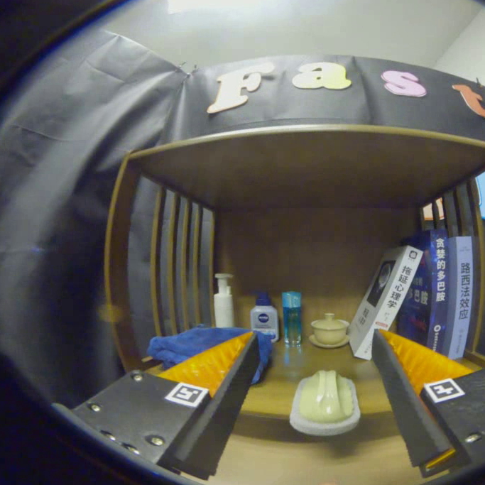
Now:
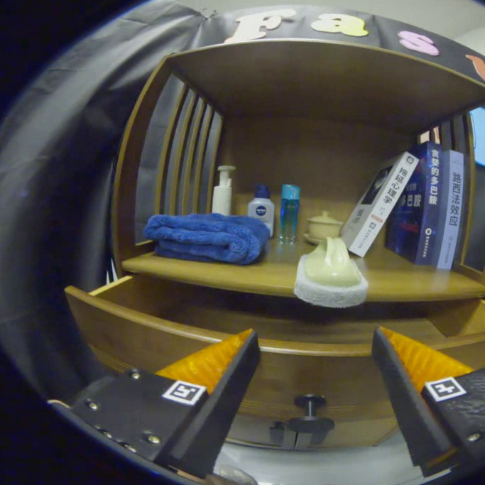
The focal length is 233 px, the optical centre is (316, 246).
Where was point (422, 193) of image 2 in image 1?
[428, 290]
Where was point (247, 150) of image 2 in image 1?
[243, 248]
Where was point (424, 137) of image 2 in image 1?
[427, 211]
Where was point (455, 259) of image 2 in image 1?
[467, 347]
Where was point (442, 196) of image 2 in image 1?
[450, 290]
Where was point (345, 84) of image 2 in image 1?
[331, 175]
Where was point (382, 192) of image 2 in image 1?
[386, 296]
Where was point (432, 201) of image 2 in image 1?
[440, 298]
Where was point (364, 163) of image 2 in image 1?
[366, 251]
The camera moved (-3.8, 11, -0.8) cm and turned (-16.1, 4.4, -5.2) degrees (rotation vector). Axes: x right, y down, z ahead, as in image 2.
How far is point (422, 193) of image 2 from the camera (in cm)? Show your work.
Match in image 1: (428, 290)
Lens distortion: too large to triangulate
Depth ≈ 38.9 cm
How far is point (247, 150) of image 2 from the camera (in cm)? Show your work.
Match in image 1: (243, 248)
Lens distortion: too large to triangulate
Depth ≈ 52.7 cm
